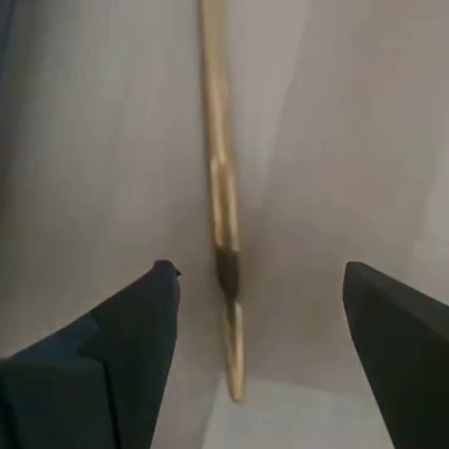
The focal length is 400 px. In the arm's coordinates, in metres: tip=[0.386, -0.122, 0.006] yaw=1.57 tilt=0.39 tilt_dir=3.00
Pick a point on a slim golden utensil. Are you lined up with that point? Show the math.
Slim golden utensil: at (220, 201)
Going straight down, the gripper lands at: (255, 287)
Gap right in the image ~ -0.010 m
Gap up in the image ~ 0.026 m
Image right, in the arm's axes = (cos(yaw), sin(yaw)) = (cos(1.57), sin(1.57)) = (0.001, 1.000)
Image up, in the arm's axes = (-sin(yaw), cos(yaw)) = (-1.000, 0.001)
Move = gap right * image right + gap up * image up = -0.010 * (0.001, 1.000) + 0.026 * (-1.000, 0.001) = (-0.026, -0.010) m
Goal = tip + move = (0.386, -0.122) + (-0.026, -0.010) = (0.360, -0.132) m
Distance to move = sqrt((-0.026)**2 + (-0.010)**2) = 0.028 m
Lined up (within 0.02 m)? 0.028 >= 0.02, so no
